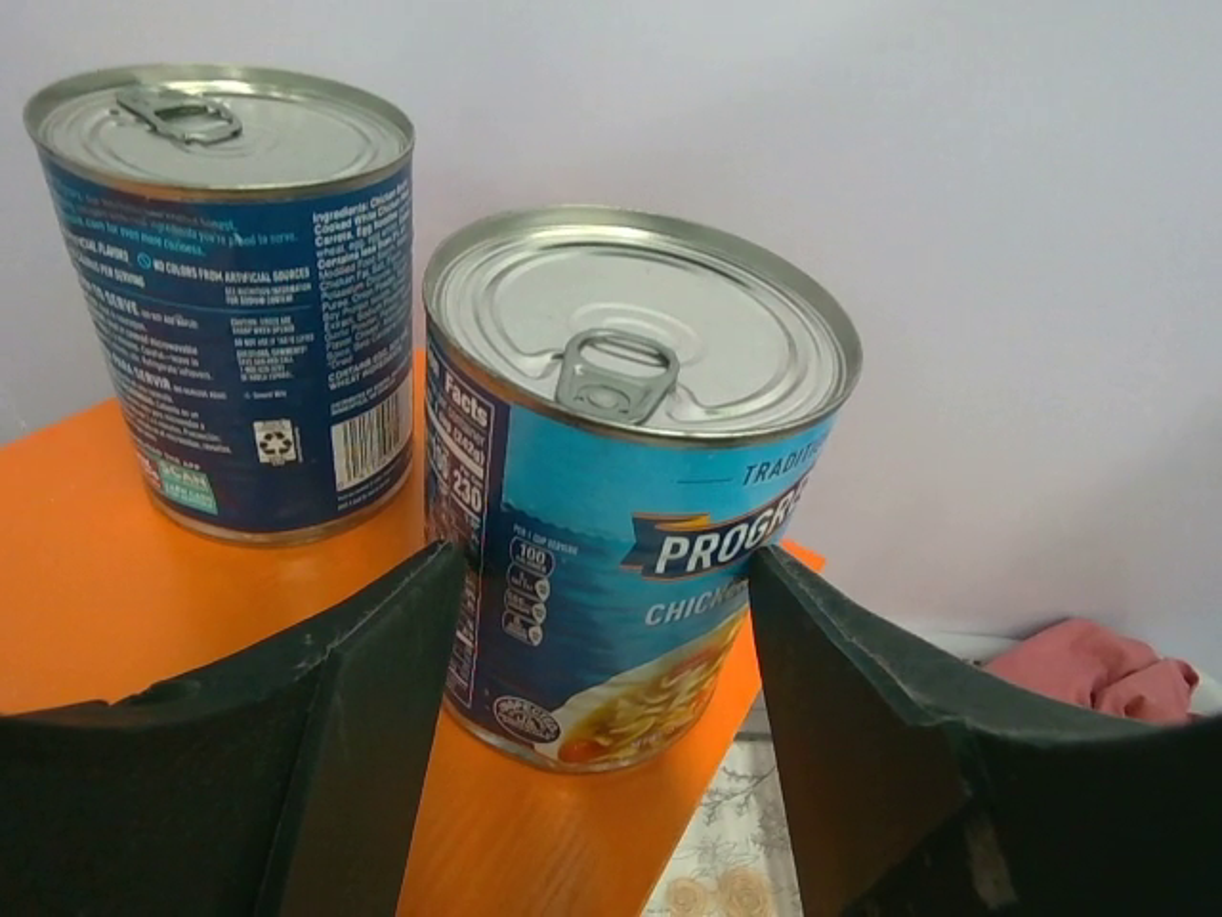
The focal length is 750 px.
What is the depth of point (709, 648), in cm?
16.5
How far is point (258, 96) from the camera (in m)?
0.198
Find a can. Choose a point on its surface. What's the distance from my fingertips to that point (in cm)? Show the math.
Where the fingertips would meet: at (596, 562), depth ≈ 14.9 cm
Can: at (235, 199), depth ≈ 15.4 cm
Forward = object depth - fingertip depth = 15.4 - 14.9 = 0.5 cm
Right of the fingertips ≈ -7.5 cm
Down from the fingertips ≈ -7.5 cm
Straight-line distance = √(forward² + right² + down²) = √(0.5² + (-7.5)² + (-7.5)²) = 10.6 cm
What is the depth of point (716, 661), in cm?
17.6
